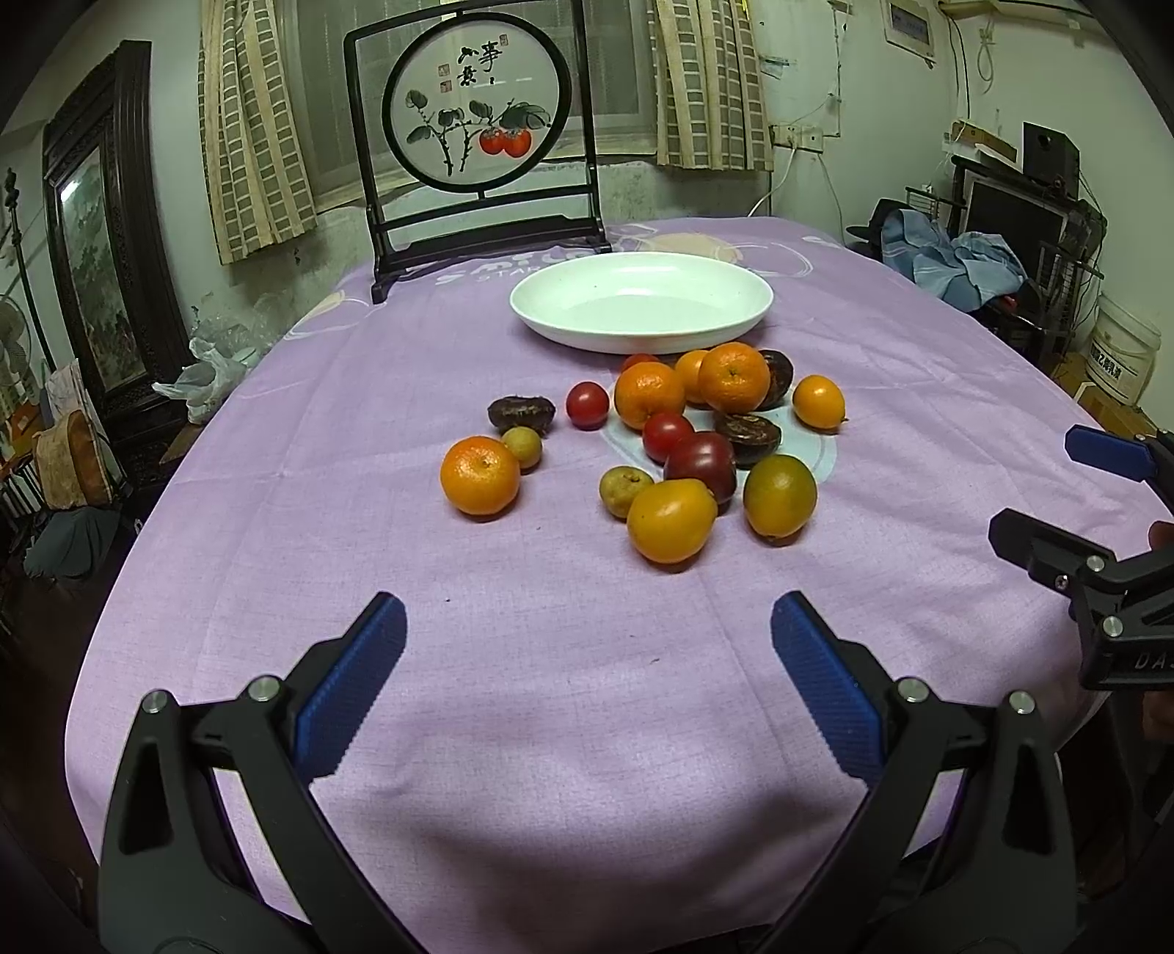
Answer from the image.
2 cm: is the orange @ (x=478, y=472) wider than that?
Answer: Yes.
Range to the orange @ (x=478, y=472) (cm)? Use a full sentence.
Answer: The camera depth at the orange @ (x=478, y=472) is 22.7 cm.
depth from camera for the white plate @ (x=617, y=303)
(Unit: cm) Use a full sentence.
Answer: Judging by eye, the white plate @ (x=617, y=303) is 45.5 cm from the camera.
